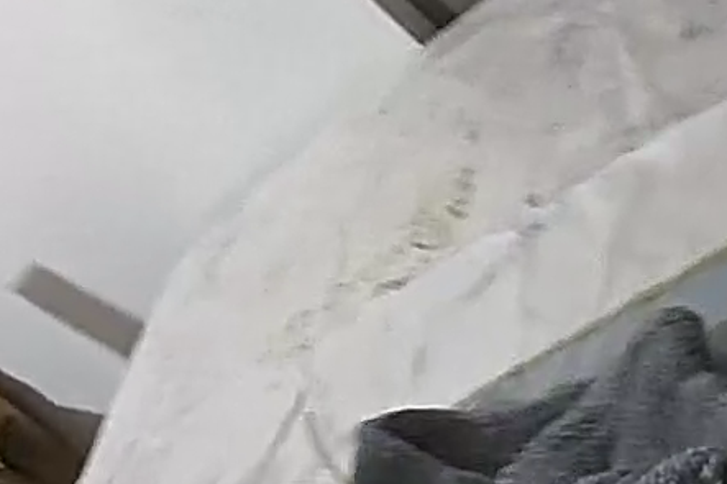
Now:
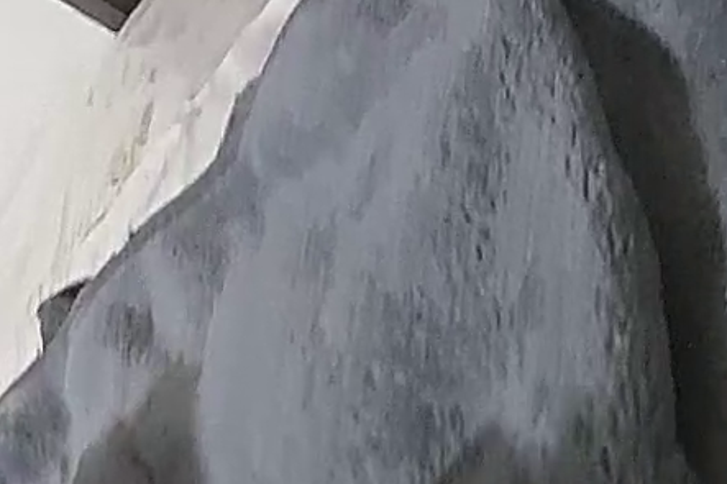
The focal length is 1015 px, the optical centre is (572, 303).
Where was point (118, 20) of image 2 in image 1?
[427, 33]
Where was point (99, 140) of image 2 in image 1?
[395, 175]
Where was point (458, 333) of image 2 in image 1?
out of view
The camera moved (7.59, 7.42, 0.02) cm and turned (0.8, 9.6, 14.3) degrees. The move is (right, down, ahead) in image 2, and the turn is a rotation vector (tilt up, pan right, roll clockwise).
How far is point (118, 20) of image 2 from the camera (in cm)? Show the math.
Same point in image 1: (427, 33)
Lens distortion: too large to triangulate
Estimated depth ≈ 72.3 cm
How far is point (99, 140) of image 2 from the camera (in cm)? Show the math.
Same point in image 1: (395, 175)
Lens distortion: too large to triangulate
Estimated depth ≈ 58.5 cm
